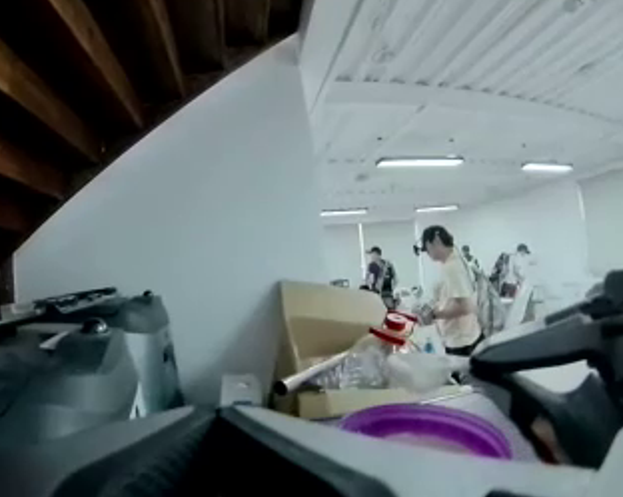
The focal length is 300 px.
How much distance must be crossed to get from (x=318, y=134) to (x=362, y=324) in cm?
250.7

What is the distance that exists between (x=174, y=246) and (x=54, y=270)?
67.6cm

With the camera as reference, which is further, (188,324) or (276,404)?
(188,324)

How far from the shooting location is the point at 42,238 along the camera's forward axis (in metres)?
1.155

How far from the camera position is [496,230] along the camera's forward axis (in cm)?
550.3

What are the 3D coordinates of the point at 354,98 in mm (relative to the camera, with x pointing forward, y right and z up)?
(2359, 384, 1183)

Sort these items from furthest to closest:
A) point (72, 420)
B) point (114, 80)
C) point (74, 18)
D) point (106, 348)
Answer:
point (114, 80) > point (74, 18) > point (106, 348) > point (72, 420)

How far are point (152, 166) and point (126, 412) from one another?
1298mm

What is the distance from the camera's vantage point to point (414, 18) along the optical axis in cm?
171.4

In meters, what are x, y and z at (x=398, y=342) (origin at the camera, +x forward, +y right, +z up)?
(0.859, 0.252, -0.260)

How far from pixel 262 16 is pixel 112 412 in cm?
166.6

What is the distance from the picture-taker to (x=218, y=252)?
4.715 feet

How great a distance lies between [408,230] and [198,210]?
4.914m

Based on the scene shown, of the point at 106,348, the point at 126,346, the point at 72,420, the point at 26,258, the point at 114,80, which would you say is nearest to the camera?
the point at 72,420

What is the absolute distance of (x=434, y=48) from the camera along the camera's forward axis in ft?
6.733

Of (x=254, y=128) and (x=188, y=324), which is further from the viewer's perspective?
(x=254, y=128)

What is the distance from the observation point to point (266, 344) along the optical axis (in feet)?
4.893

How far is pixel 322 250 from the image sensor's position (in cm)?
162.9

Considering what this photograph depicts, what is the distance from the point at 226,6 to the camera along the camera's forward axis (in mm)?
1153

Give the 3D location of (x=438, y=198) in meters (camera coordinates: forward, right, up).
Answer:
(5.416, 2.243, 0.863)

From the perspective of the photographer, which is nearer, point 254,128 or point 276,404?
point 276,404

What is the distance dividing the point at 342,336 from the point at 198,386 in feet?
2.484

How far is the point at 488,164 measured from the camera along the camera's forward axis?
463.9cm
